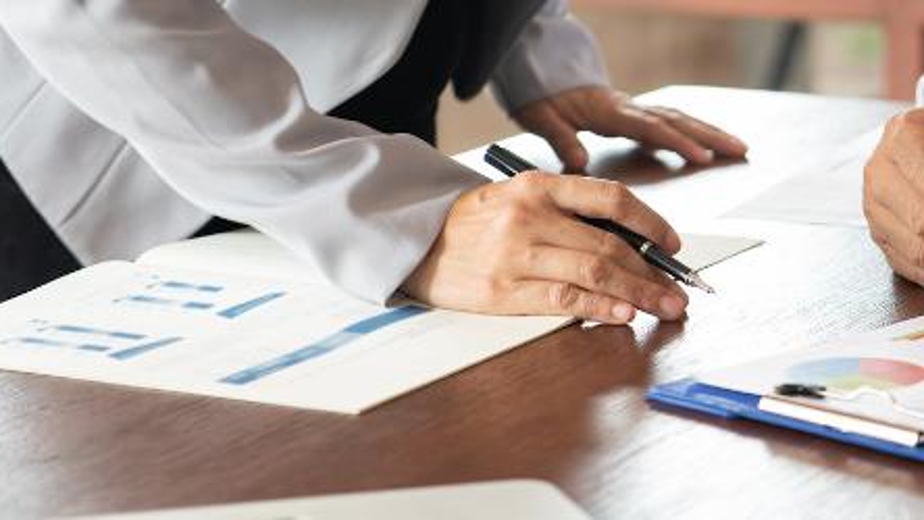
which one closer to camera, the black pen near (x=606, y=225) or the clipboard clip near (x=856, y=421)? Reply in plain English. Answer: Out of the black pen near (x=606, y=225) and the clipboard clip near (x=856, y=421), closest to the camera is the clipboard clip.
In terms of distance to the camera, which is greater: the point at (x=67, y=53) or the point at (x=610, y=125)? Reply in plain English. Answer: Between the point at (x=67, y=53) and the point at (x=610, y=125), the greater distance from the camera belongs to the point at (x=610, y=125).
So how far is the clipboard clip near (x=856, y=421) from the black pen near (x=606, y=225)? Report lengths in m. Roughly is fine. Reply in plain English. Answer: The vector from the clipboard clip near (x=856, y=421) to the black pen near (x=606, y=225) has a length of 0.3 m.
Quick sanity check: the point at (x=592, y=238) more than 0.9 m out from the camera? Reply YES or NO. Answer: YES
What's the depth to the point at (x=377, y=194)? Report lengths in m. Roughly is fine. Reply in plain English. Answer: Along the camera's viewing axis, the point at (x=377, y=194) is 1.6 m out.
